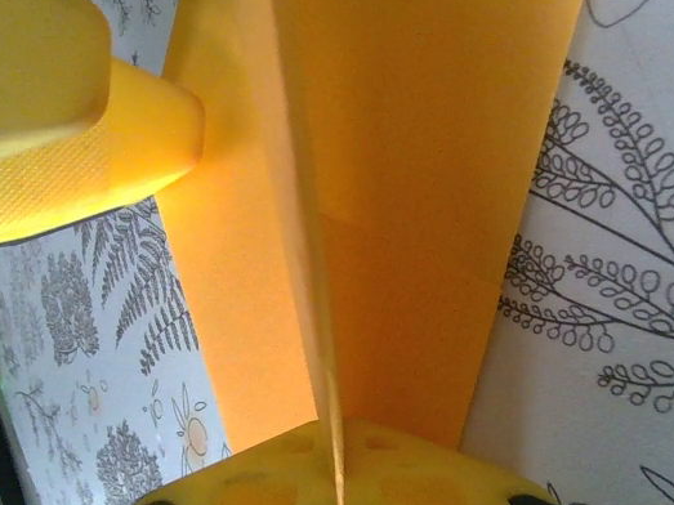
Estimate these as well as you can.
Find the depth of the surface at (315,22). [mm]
Roughly 93 millimeters from the viewpoint.
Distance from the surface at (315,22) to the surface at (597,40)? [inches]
About 1.9 inches.
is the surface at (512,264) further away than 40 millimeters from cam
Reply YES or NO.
YES.
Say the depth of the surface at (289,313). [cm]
I'd estimate 10.9 centimeters.
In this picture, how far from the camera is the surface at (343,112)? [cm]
Its depth is about 9.1 centimeters.
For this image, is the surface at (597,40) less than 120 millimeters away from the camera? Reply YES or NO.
YES.
